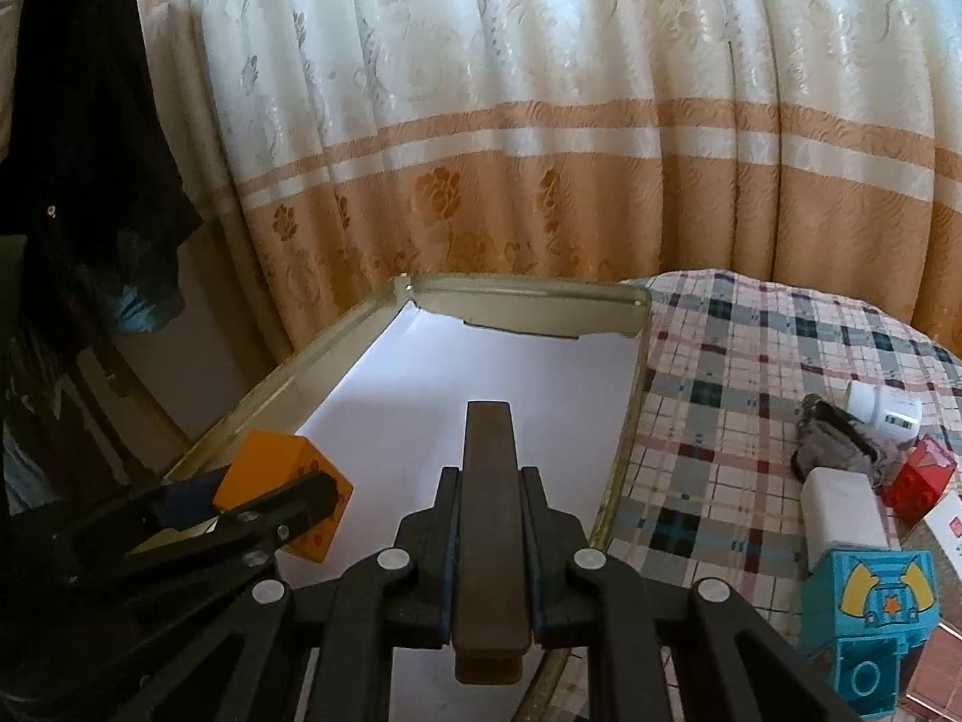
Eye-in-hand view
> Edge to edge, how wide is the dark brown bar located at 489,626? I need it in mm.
14 millimeters
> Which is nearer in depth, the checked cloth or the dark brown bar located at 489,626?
the dark brown bar
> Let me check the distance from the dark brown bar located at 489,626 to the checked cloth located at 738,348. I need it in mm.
282 millimeters
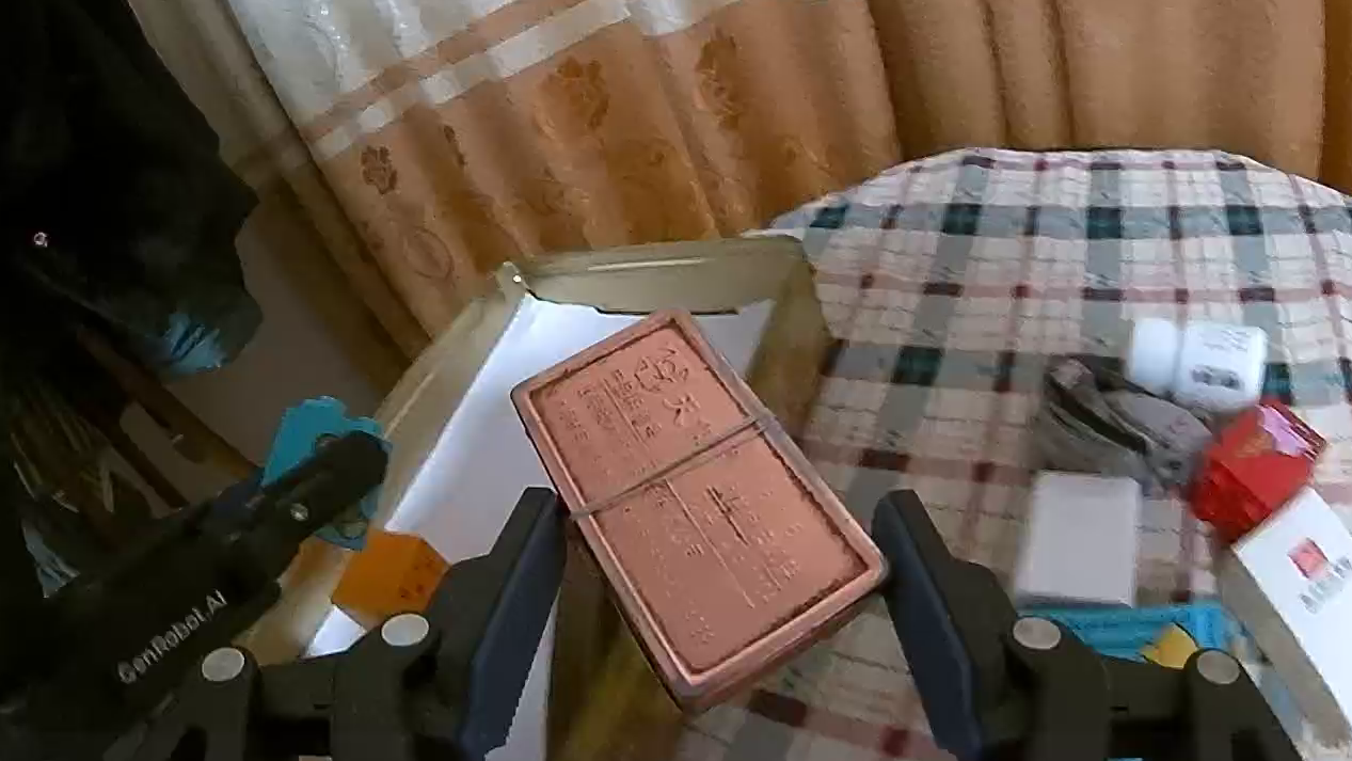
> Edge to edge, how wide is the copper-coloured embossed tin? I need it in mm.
40 millimeters
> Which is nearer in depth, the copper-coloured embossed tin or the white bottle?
the copper-coloured embossed tin
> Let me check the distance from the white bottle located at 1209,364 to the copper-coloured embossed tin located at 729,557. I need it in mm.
198 millimeters
